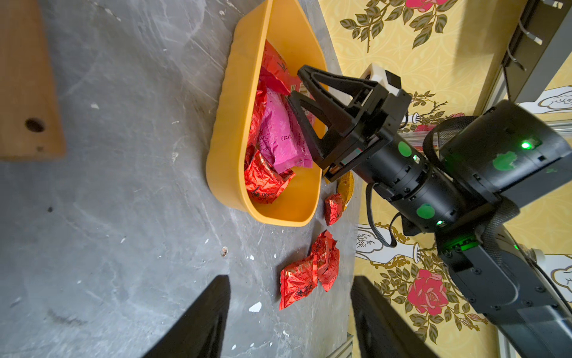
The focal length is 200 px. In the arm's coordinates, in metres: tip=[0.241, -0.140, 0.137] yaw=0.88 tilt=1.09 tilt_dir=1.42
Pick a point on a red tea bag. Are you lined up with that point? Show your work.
Red tea bag: at (298, 276)
Where the gripper would land if lowered straight down: (150, 239)
Gap right in the picture ~ 0.206 m
Gap up in the picture ~ -0.107 m
Picture right, in the arm's axes = (cos(yaw), sin(yaw)) = (cos(0.88), sin(0.88)) = (0.637, 0.771)
Picture up, in the arm's axes = (-sin(yaw), cos(yaw)) = (-0.771, 0.637)
Move = gap right * picture right + gap up * picture up = 0.206 * (0.637, 0.771) + (-0.107) * (-0.771, 0.637) = (0.214, 0.091) m
Target = tip + move = (0.241, -0.140) + (0.214, 0.091) = (0.455, -0.049) m
Length of the move = sqrt(0.214**2 + 0.091**2) = 0.233 m
Lined up (within 0.02 m)? 0.233 >= 0.02, so no
